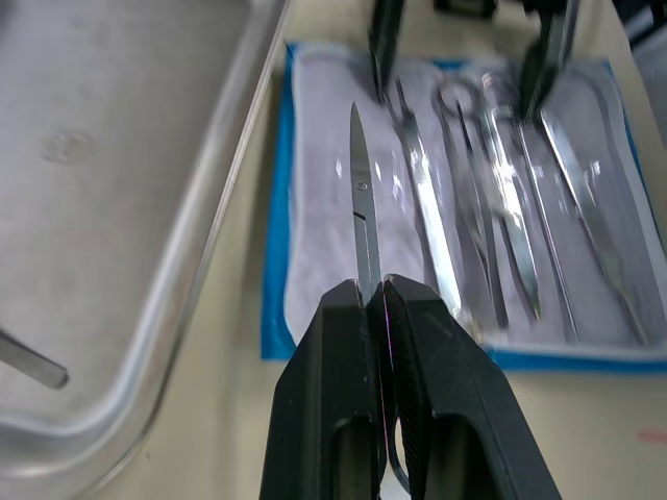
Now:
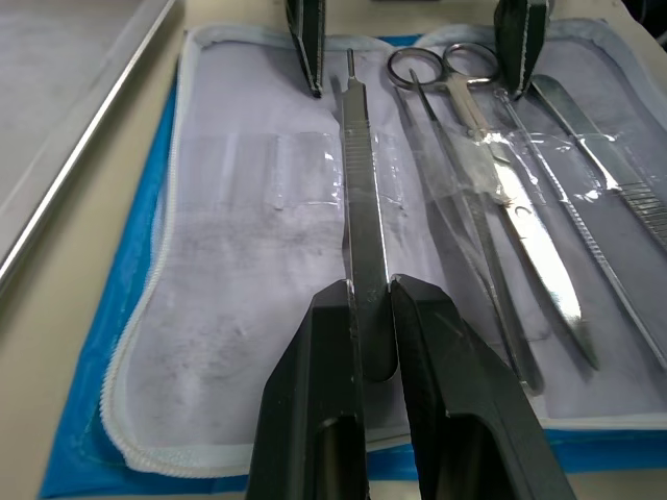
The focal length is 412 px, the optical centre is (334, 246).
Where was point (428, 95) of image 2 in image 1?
[466, 122]
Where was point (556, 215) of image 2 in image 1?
[535, 224]
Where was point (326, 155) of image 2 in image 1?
[394, 170]
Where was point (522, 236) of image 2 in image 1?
[512, 240]
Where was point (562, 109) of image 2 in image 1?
[557, 143]
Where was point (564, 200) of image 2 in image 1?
[542, 215]
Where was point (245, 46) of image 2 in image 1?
[335, 63]
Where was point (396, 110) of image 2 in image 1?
[441, 133]
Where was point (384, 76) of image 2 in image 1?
[434, 101]
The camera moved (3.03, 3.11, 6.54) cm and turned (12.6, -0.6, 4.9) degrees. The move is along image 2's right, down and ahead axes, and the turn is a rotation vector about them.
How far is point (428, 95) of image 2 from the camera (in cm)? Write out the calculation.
Match in image 1: (466, 122)
Lens distortion: small
With the camera's turn undone = (466, 122) rotated by (-12.6, 0.6, -4.9) degrees = (458, 205)
Parallax in y = 205 - 95 = 110 px
Pixels from centre = 205 - 246 = -41 px
Depth = (focal length × move down - pixels from centre × move ahead) / parallax = (412 × 3.11 - (-41) × 6.54) / 110 = (1281.32 - (-268.14)) / 110 = 1549.46 / 110 = 14.1 cm
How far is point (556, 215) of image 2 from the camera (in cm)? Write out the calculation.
Match in image 1: (535, 224)
Lens distortion: small
With the camera's turn undone = (535, 224) rotated by (-12.6, 0.6, -4.9) degrees = (543, 298)
Parallax in y = 298 - 215 = 83 px
Pixels from centre = 298 - 246 = 52 px
Depth = (focal length × move down - pixels from centre × move ahead) / parallax = (412 × 3.11 - 52 × 6.54) / 83 = (1281.32 - 340.08) / 83 = 941.24 / 83 = 11.3 cm
